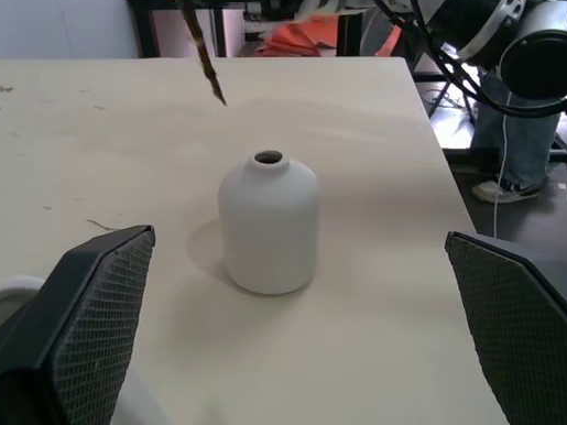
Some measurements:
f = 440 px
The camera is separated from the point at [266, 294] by 30.6 centimetres.
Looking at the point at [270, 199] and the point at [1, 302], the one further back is the point at [270, 199].
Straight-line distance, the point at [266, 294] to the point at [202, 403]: 8.8 centimetres.
